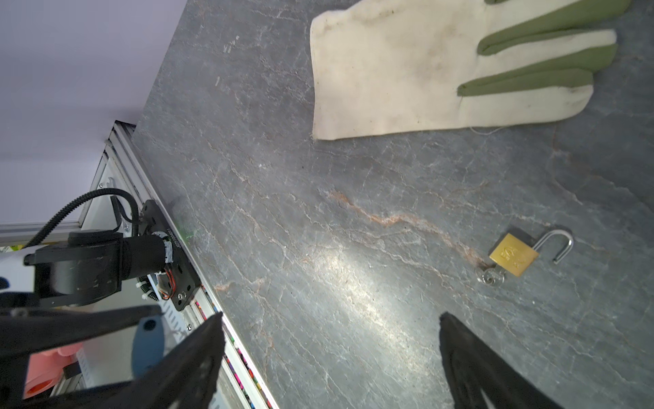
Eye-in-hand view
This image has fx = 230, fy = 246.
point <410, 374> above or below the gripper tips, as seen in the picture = below
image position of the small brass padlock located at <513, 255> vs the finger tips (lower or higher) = higher
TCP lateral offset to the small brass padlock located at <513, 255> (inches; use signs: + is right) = 6
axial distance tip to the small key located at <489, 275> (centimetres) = 8
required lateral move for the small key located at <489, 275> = right
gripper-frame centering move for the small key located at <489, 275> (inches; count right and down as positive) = [5, 2]
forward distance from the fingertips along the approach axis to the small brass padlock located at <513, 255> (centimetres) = 8
